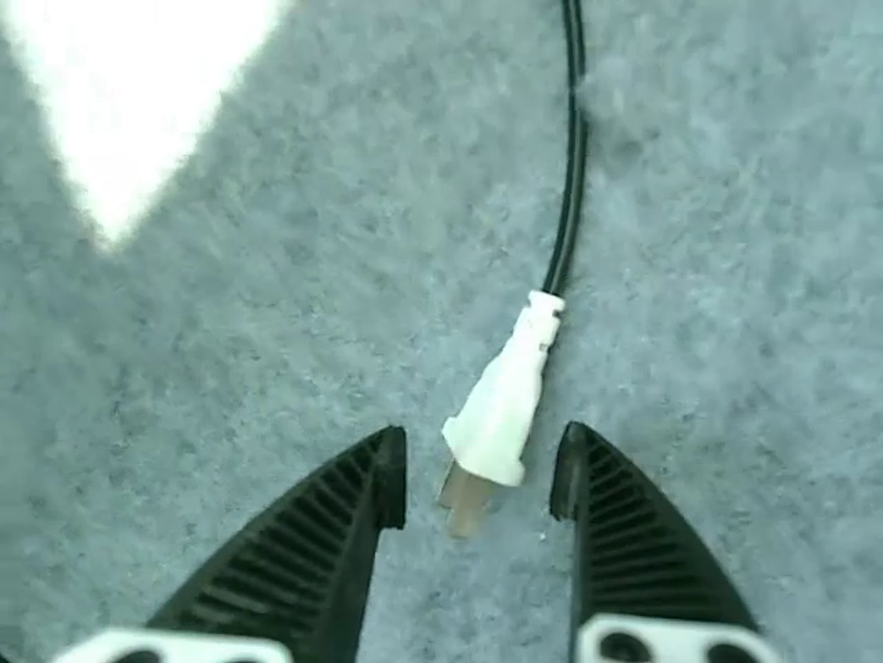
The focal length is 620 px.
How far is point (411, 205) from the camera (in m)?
0.133
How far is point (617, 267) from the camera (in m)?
0.132
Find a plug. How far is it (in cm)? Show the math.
Position in the image: (486, 435)
Endpoints: (464, 405), (532, 422)
Size in the image = √((532 - 464)² + (422 - 405)²) = 70 px
Actual size ≈ 1.5 cm
Distance from the camera = focal length × actual size / size in the image = 620 × 1.5 / 70 = 13.3 cm
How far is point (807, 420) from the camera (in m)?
0.136
